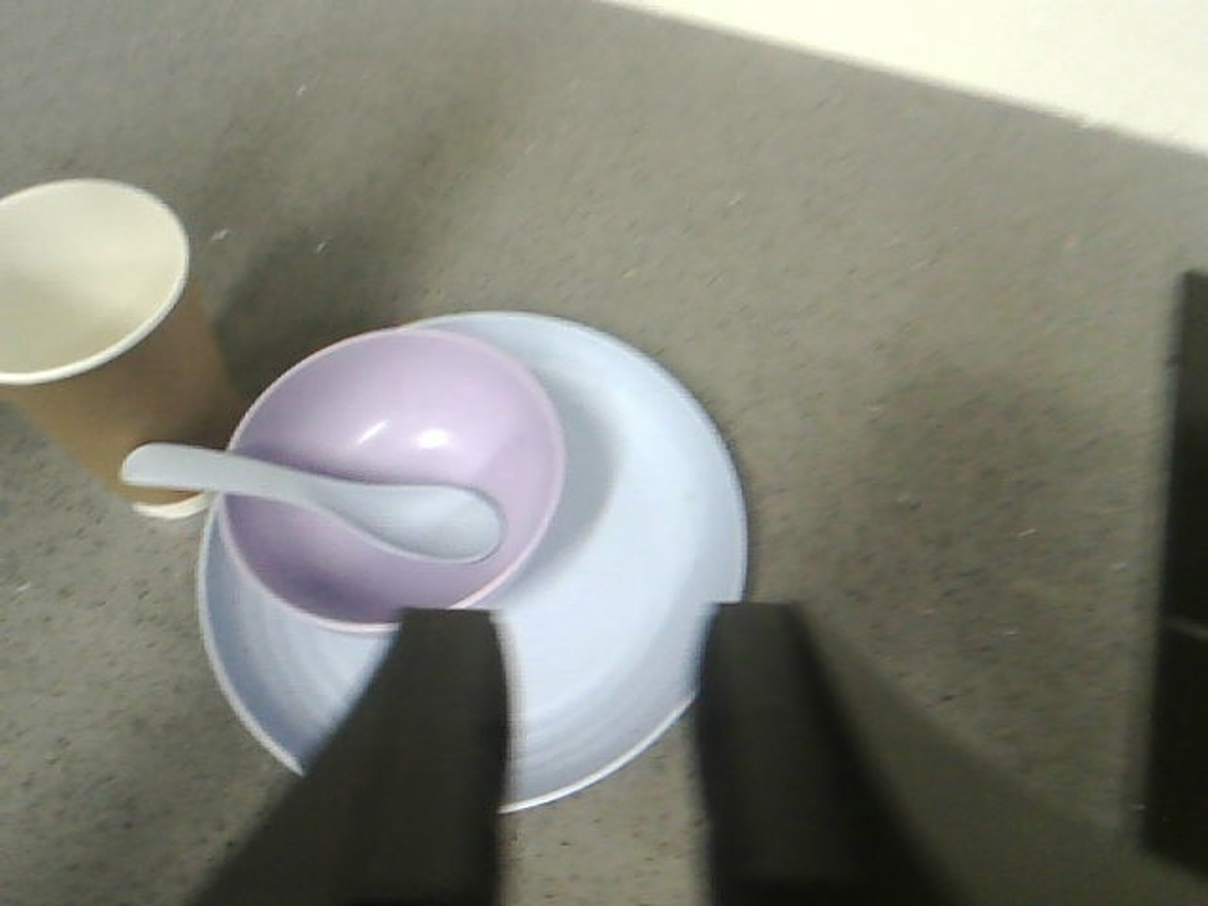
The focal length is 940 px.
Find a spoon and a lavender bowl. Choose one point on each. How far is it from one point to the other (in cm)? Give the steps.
Spoon: at (418, 520), depth ≈ 41.0 cm
Lavender bowl: at (412, 404), depth ≈ 42.2 cm
Difference in the image plane ≈ 5.1 cm
Depth difference = 42.2 - 41.0 = 1.2 cm
Total distance = √(difference in the image plane² + depth difference²) = √(5.1² + 1.2²) = 5.2 cm
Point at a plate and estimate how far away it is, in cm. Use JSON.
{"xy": [606, 612], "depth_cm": 39.9}
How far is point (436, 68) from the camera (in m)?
0.597
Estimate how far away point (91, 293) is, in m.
0.378
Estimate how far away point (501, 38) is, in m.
0.616
